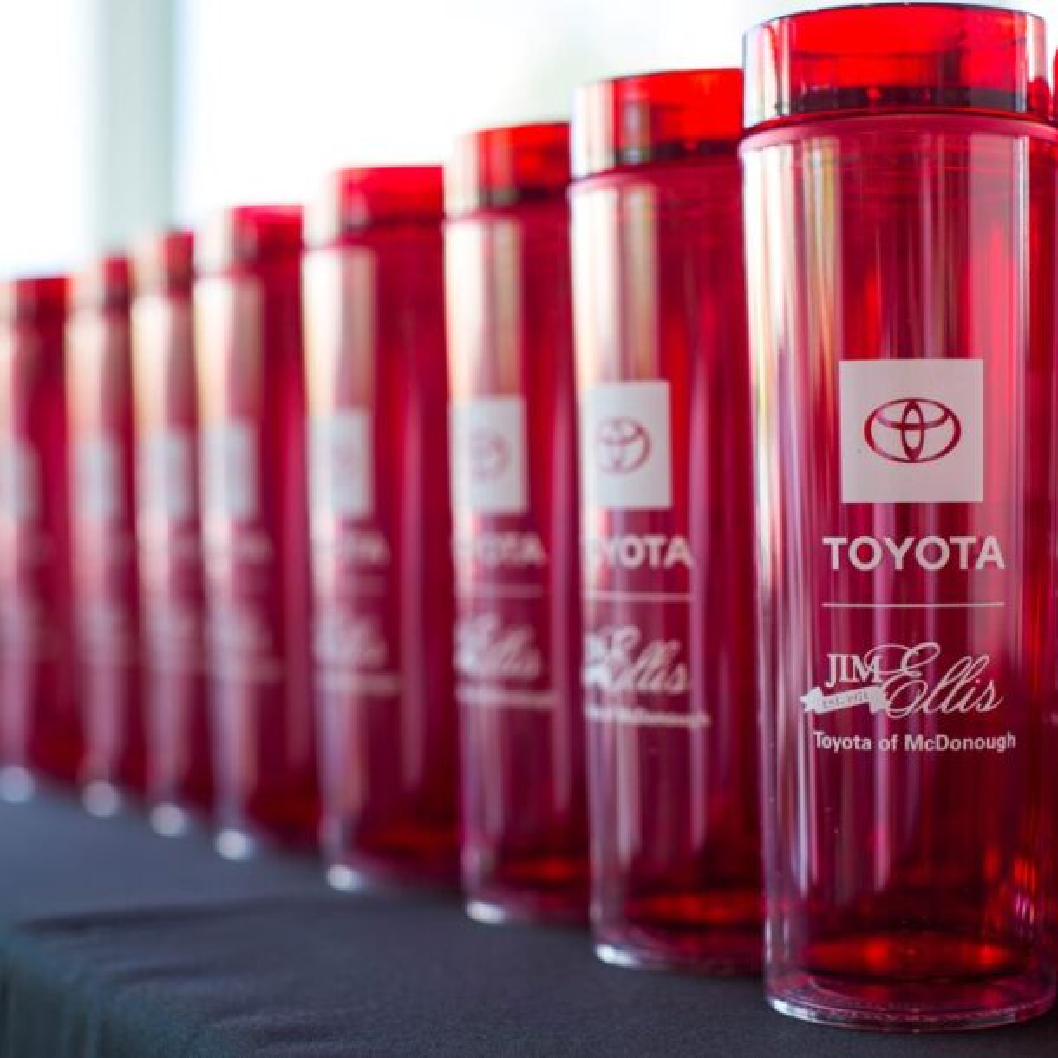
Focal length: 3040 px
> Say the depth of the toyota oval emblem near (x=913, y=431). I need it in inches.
24.8 inches.
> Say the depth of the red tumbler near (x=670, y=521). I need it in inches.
27.5 inches.
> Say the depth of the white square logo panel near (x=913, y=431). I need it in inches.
24.8 inches.
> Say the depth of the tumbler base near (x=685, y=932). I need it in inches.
27.6 inches.
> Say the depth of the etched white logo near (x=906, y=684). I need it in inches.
24.9 inches.
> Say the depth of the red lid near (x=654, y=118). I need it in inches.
27.4 inches.
